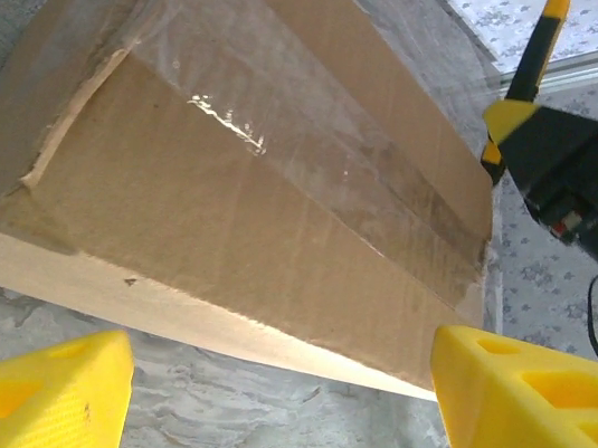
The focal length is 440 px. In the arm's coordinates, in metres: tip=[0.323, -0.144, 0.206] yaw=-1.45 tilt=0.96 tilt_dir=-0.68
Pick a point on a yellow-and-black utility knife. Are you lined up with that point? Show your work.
Yellow-and-black utility knife: at (539, 50)
Spot straight below the gripper: (20, 295)
Offset right in the picture ≈ 0.254 m
Offset up in the picture ≈ 0.158 m
Picture right, in the arm's axes = (cos(yaw), sin(yaw)) = (cos(-1.45), sin(-1.45)) = (0.121, -0.993)
Picture up, in the arm's axes = (-sin(yaw), cos(yaw)) = (0.993, 0.121)
Move = offset right * picture right + offset up * picture up = 0.254 * (0.121, -0.993) + 0.158 * (0.993, 0.121) = (0.188, -0.233) m
Target = tip + move = (0.323, -0.144) + (0.188, -0.233) = (0.511, -0.377) m
Distance to move = sqrt(0.188^2 + (-0.233)^2) = 0.299 m
Lined up (within 0.02 m)? 0.299 >= 0.02, so no
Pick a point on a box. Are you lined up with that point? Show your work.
Box: at (203, 162)
Spot straight below the gripper: (20, 295)
Offset right in the picture ≈ -0.006 m (measured parallel to the ground, though from here the point appears right of the landing spot)
Offset up in the picture ≈ 0.043 m
Picture right, in the arm's axes = (cos(yaw), sin(yaw)) = (cos(-1.45), sin(-1.45)) = (0.121, -0.993)
Picture up, in the arm's axes = (-sin(yaw), cos(yaw)) = (0.993, 0.121)
Move = offset right * picture right + offset up * picture up = -0.006 * (0.121, -0.993) + 0.043 * (0.993, 0.121) = (0.042, 0.011) m
Target = tip + move = (0.323, -0.144) + (0.042, 0.011) = (0.365, -0.133) m
Distance to move = sqrt(0.042^2 + 0.011^2) = 0.043 m
Lined up (within 0.02 m)? 0.043 >= 0.02, so no
